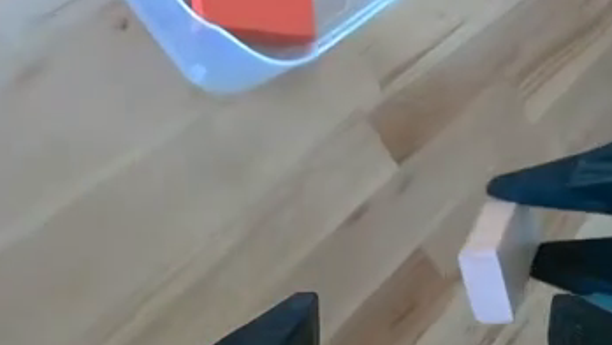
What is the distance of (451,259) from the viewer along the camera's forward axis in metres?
0.351

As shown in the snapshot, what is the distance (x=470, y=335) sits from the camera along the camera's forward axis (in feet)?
1.141

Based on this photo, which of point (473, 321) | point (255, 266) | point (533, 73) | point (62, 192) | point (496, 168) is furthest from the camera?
point (533, 73)

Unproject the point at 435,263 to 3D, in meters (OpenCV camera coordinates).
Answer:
(0.081, 0.056, 0.346)

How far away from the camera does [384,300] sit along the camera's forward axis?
32.7 centimetres

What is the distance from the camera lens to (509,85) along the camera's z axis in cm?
39.6

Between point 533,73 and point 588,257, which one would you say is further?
point 533,73

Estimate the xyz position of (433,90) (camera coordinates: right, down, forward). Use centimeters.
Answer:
(8.3, -5.3, 36.6)

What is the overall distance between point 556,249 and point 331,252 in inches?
4.90

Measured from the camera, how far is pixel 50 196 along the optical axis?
0.268 metres

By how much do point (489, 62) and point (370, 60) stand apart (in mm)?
99

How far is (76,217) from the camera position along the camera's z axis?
271 millimetres

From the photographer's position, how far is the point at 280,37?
31.0 centimetres

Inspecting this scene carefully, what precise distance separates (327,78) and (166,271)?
14.0cm

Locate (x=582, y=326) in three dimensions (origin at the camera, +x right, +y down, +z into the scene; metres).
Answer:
(0.045, 0.025, 0.085)

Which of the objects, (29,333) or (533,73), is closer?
(29,333)

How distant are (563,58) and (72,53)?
0.337 meters

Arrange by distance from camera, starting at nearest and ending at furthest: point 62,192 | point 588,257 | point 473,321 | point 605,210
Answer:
point 605,210 < point 588,257 < point 62,192 < point 473,321

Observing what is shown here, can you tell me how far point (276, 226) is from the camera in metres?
0.308

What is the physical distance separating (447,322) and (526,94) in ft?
0.585

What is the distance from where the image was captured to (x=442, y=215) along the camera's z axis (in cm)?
35.4

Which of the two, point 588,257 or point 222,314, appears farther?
point 222,314

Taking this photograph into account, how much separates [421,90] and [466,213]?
0.085 metres
